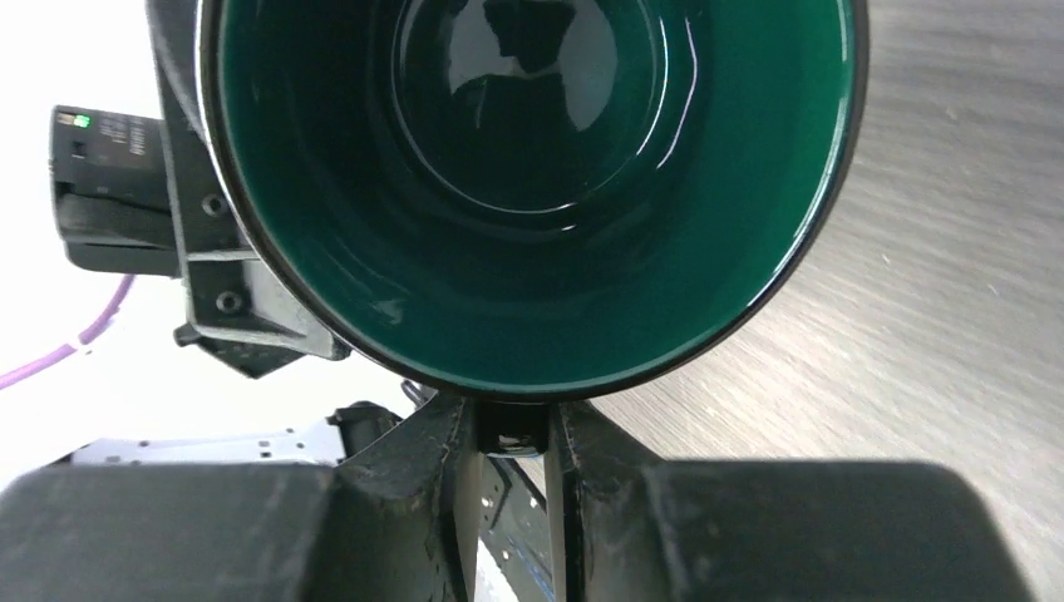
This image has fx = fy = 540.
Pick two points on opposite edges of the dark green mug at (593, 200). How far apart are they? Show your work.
Physical size: about 10.2 cm
Edge pixels: (230, 200), (832, 200)
Apparent size = 832 - 230 = 602 px
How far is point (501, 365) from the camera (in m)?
0.108
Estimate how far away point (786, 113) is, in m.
0.106
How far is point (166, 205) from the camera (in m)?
0.224
